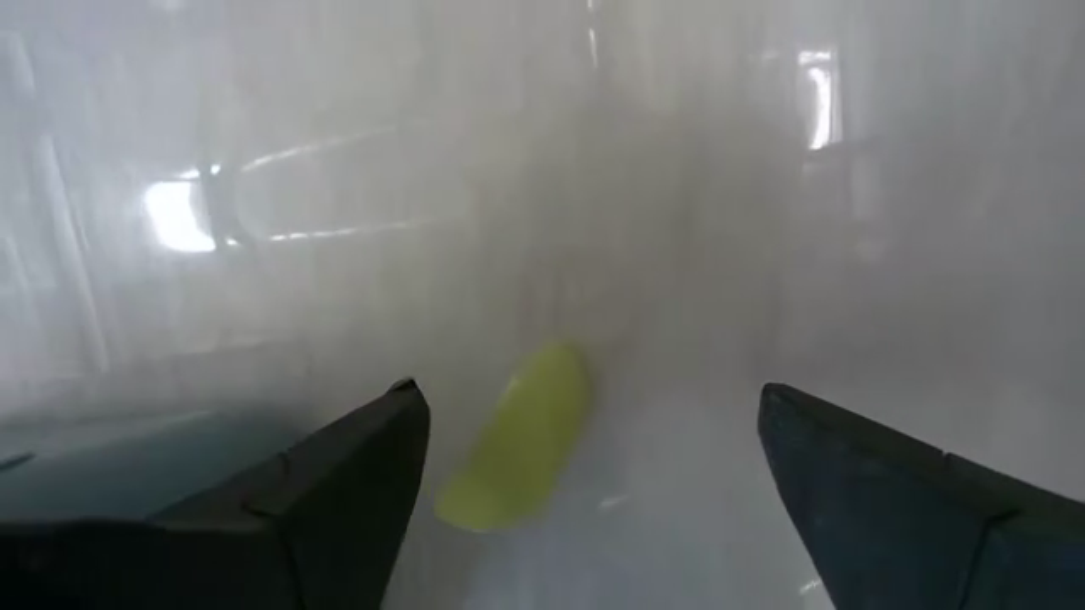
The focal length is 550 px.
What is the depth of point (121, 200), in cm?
16.6
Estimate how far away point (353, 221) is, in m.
0.146
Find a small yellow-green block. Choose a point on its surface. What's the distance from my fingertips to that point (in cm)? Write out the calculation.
Where the fingertips would meet: pixel (598, 406), depth ≈ 11.0 cm
Small yellow-green block: pixel (517, 439), depth ≈ 14.1 cm
Forward = object depth - fingertip depth = 14.1 - 11.0 = 3.1 cm
Right of the fingertips ≈ -1.8 cm
Down from the fingertips ≈ 1.4 cm
Straight-line distance = sqrt(forward^2 + right^2 + down^2) = sqrt(3.1^2 + (-1.8)^2 + 1.4^2) = 3.8 cm
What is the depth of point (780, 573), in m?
0.133
